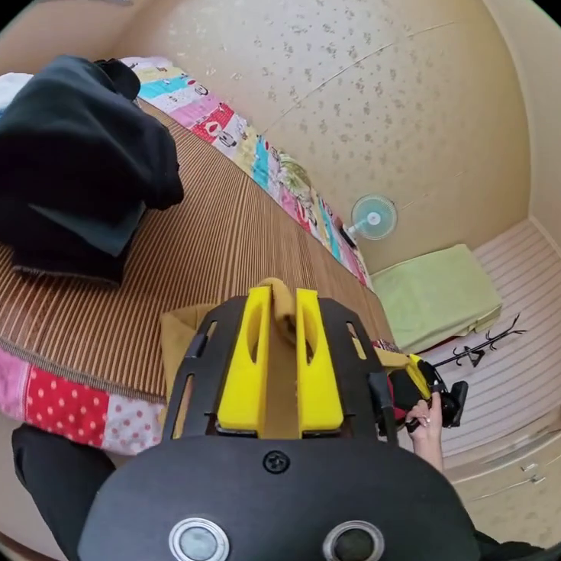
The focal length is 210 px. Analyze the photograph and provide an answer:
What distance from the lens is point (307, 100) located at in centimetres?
108.3

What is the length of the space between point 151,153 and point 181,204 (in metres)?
0.272

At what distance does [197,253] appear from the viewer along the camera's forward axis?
1.391 ft

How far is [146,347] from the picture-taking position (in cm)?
25.4

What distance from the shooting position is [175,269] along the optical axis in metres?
0.364

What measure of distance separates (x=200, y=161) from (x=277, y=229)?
0.361 metres

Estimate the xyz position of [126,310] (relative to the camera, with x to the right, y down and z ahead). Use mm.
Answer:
(-219, 39, 258)

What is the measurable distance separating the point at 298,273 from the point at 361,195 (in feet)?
4.166

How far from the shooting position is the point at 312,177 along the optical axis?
1518mm

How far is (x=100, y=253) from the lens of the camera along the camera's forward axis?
8.09 inches

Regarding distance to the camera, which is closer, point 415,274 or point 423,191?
point 423,191

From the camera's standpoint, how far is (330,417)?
60 mm

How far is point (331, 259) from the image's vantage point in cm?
110.9

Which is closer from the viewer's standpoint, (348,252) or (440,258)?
(348,252)

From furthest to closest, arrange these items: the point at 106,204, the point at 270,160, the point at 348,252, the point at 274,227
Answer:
1. the point at 348,252
2. the point at 270,160
3. the point at 274,227
4. the point at 106,204

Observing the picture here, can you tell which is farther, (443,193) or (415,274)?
(415,274)

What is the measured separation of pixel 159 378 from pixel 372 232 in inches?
64.50

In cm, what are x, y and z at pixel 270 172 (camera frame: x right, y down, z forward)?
(-5.5, -58.2, 107.8)

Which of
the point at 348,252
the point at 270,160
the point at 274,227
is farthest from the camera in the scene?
the point at 348,252

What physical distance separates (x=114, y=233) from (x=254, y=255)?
40.8 cm

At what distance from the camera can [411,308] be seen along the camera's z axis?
1961mm

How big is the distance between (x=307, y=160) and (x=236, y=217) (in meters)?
1.106

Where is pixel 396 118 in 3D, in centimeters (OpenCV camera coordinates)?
(79.0, -113.8, 111.8)
